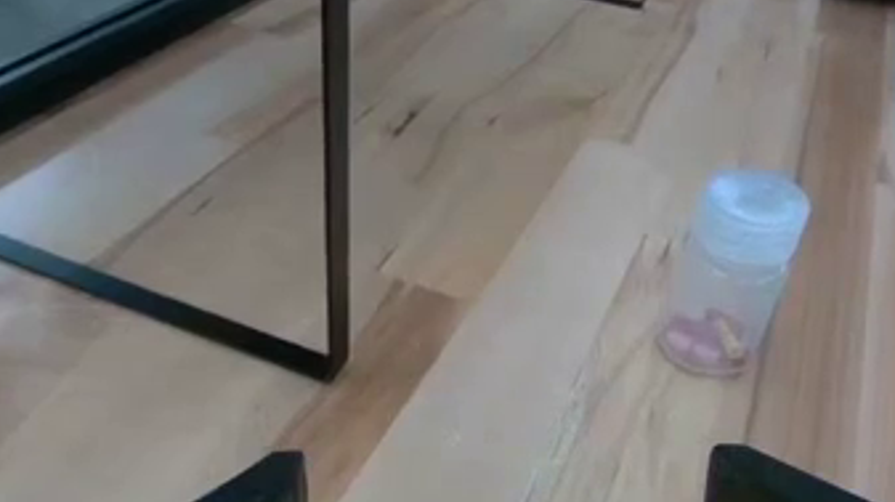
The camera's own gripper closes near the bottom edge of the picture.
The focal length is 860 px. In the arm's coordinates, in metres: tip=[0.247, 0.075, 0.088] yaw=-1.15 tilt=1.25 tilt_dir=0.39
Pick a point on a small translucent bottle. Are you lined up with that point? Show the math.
Small translucent bottle: at (752, 205)
Where the gripper would land if lowered straight down: below the image
Offset right in the image: about 0.092 m
Offset up in the image: about 0.154 m
Image right, in the arm's axes = (cos(yaw), sin(yaw)) = (cos(-1.15), sin(-1.15)) = (0.408, -0.913)
Image up, in the arm's axes = (-sin(yaw), cos(yaw)) = (0.913, 0.408)
Move = offset right * image right + offset up * image up = 0.092 * (0.408, -0.913) + 0.154 * (0.913, 0.408) = (0.178, -0.021) m
Goal = tip + move = (0.247, 0.075) + (0.178, -0.021) = (0.425, 0.054) m
Distance to move = sqrt(0.178^2 + (-0.021)^2) = 0.179 m
Lined up (within 0.02 m)? 0.179 >= 0.02, so no
